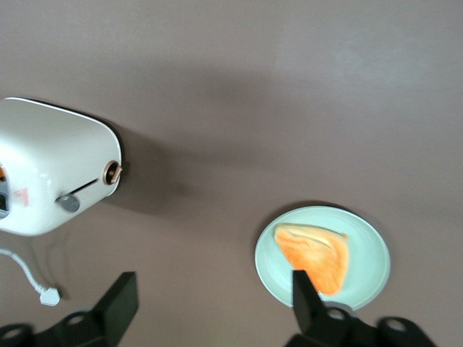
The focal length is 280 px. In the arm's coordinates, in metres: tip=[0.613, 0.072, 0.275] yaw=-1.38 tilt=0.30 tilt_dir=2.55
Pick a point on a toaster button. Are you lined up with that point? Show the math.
Toaster button: at (71, 203)
Spot straight below the gripper: (268, 148)
Gap right in the image ≈ -0.221 m
Gap up in the image ≈ -0.039 m
Image right, in the arm's axes = (cos(yaw), sin(yaw)) = (cos(-1.38), sin(-1.38)) = (0.190, -0.982)
Image up, in the arm's axes = (-sin(yaw), cos(yaw)) = (0.982, 0.190)
Move = gap right × image right + gap up × image up = -0.221 × (0.190, -0.982) + (-0.039) × (0.982, 0.190) = (-0.080, 0.210) m
Target = tip + move = (0.613, 0.072) + (-0.080, 0.210) = (0.533, 0.282) m
Length of the move = √((-0.080)² + 0.210²) = 0.225 m
Lined up (within 0.02 m)? 0.225 ≥ 0.02, so no
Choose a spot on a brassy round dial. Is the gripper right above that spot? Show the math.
Brassy round dial: at (112, 173)
Spot straight below the gripper: (268, 148)
Gap right in the image ≈ -0.233 m
Gap up in the image ≈ -0.034 m
Image right, in the arm's axes = (cos(yaw), sin(yaw)) = (cos(-1.38), sin(-1.38)) = (0.190, -0.982)
Image up, in the arm's axes = (-sin(yaw), cos(yaw)) = (0.982, 0.190)
Move = gap right × image right + gap up × image up = -0.233 × (0.190, -0.982) + (-0.034) × (0.982, 0.190) = (-0.078, 0.222) m
Target = tip + move = (0.613, 0.072) + (-0.078, 0.222) = (0.535, 0.294) m
Length of the move = √((-0.078)² + 0.222²) = 0.235 m
Lined up (within 0.02 m)? 0.235 ≥ 0.02, so no
